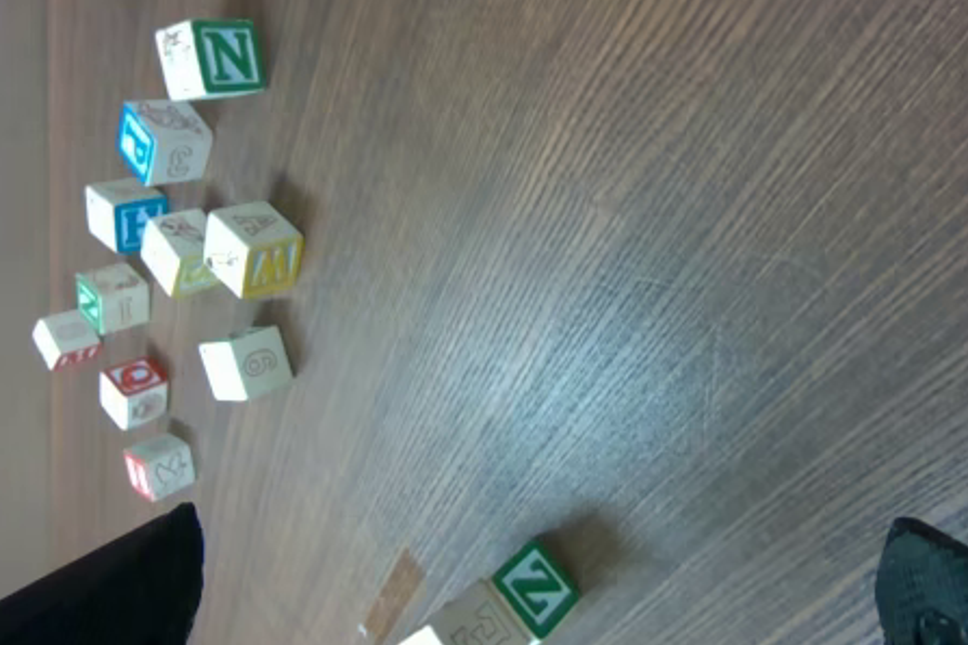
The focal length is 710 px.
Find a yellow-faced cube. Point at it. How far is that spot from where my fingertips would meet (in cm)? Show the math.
Where the fingertips would meet: pixel (539, 551), depth ≈ 9.5 cm
Yellow-faced cube: pixel (252, 237), depth ≈ 30.8 cm
Forward = object depth - fingertip depth = 30.8 - 9.5 = 21.3 cm
Right of the fingertips ≈ -12.7 cm
Down from the fingertips ≈ -6.0 cm
Distance = sqrt(forward^2 + right^2 + down^2) = sqrt(21.3^2 + (-12.7)^2 + (-6.0)^2) = 25.5 cm
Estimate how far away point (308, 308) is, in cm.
33.8
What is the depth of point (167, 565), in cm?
8.7
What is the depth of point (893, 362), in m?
0.185
